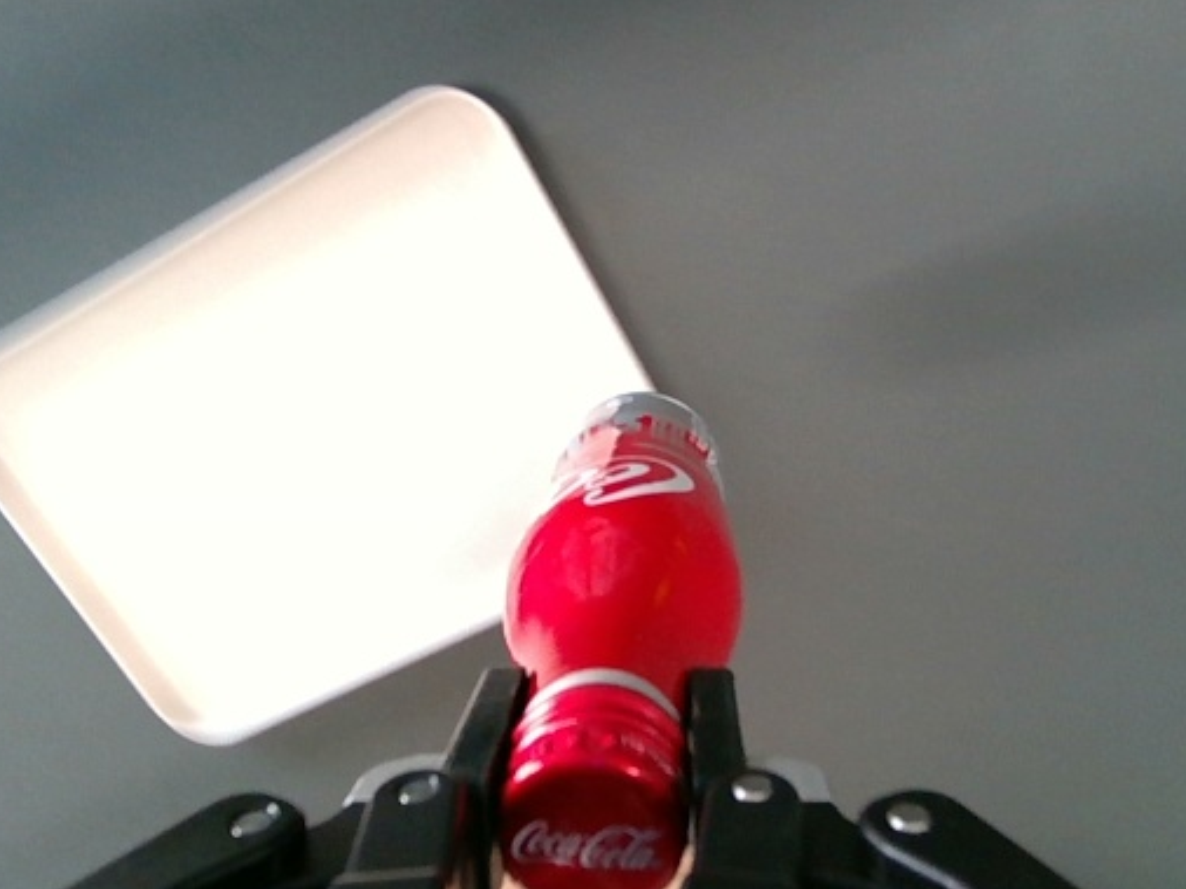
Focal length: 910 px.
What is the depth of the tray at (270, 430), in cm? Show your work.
Physical size ≈ 26.5 cm
Opposite edges: (192, 223), (439, 648)
Size in pixels = √((439 − 192)² + (648 − 223)²) = 492 px
Distance = focal length × physical size / size in pixels = 910 × 26.5 / 492 = 49.0 cm
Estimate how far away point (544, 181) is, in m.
0.44
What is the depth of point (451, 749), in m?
0.12
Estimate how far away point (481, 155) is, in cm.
43.7
